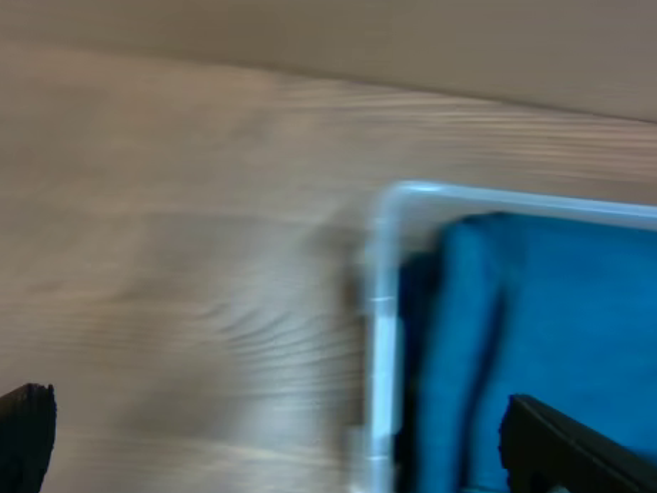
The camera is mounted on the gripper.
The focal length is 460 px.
Question: Project the fingertip-to-dark garment at (566, 311) vector onto the approach axis: how long is it (millimetres)? A rough figure will do.
Answer: 189

Question: I need to center on the dark garment at (566, 311). Shift left or right?
Answer: right

